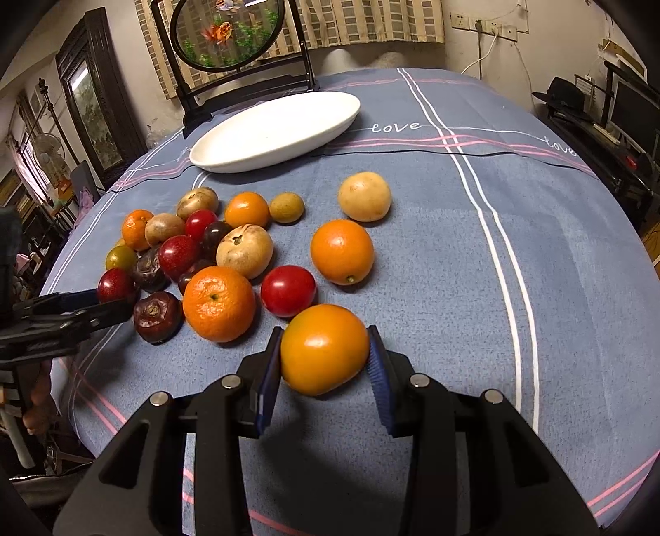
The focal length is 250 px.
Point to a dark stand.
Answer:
(227,32)

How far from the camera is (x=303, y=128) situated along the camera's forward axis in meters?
0.328

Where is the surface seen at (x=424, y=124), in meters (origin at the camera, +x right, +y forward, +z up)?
(0.127, 0.272, 0.187)

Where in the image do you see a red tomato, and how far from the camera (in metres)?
(288, 289), 0.135 metres

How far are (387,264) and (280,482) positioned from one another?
13.9cm

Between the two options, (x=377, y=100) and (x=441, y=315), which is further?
(x=377, y=100)

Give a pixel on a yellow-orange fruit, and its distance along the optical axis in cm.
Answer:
[324, 351], 9.5 cm

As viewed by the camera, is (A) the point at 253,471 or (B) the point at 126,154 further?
(B) the point at 126,154

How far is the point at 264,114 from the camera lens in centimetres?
38.8

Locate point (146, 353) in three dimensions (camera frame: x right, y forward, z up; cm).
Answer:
(-13.5, 14.7, -6.3)

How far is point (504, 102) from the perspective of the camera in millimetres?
316

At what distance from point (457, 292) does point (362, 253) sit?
6.2 cm

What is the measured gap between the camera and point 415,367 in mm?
115

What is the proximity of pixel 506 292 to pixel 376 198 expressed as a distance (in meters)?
0.106

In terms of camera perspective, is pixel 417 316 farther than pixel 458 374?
Yes

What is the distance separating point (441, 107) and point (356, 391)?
396 millimetres

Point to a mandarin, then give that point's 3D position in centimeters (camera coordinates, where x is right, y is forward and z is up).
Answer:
[218,303], at (-5.8, 12.6, -1.8)

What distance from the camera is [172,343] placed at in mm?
151

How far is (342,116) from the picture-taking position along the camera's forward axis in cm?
31.6

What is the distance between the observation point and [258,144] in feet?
1.055

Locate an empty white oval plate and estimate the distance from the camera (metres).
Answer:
(276,128), 0.353 metres

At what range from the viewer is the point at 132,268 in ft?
0.635
